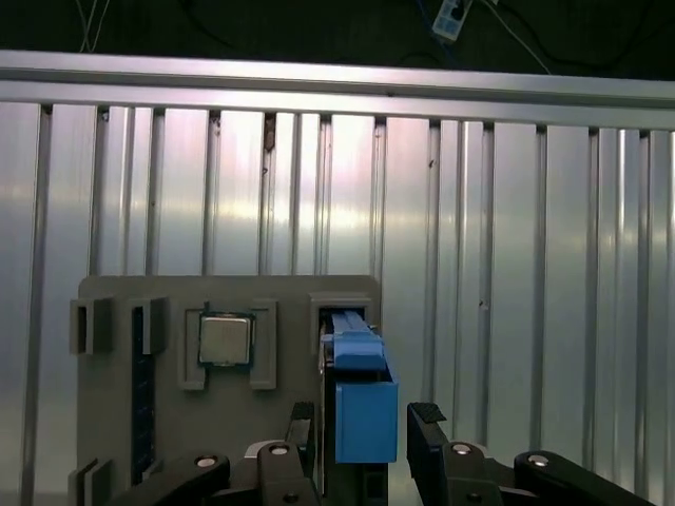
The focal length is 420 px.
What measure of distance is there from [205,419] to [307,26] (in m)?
1.153

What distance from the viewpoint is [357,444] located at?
137 mm

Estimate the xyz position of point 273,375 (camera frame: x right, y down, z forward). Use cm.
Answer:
(-4.1, 7.8, 27.8)

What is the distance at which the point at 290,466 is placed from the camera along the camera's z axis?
0.100m

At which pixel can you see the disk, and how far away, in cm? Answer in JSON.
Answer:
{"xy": [366, 406], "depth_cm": 13.7}

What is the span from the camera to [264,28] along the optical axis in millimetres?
1154

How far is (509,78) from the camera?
12.03 inches

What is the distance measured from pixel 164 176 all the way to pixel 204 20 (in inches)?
42.42

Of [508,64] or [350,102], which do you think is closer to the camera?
[350,102]

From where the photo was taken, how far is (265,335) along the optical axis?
11.00 inches

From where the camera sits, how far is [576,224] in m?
0.307

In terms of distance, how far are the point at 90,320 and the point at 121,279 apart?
36 mm

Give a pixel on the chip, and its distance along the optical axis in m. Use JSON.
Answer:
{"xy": [225, 339], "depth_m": 0.274}

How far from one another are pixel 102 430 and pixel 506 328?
29.2 cm

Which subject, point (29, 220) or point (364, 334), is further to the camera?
point (29, 220)

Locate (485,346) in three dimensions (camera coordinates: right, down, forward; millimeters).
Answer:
(109, 63, 303)

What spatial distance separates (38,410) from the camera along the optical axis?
0.948 ft

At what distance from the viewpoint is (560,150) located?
1.010ft

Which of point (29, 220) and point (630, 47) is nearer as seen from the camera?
point (29, 220)
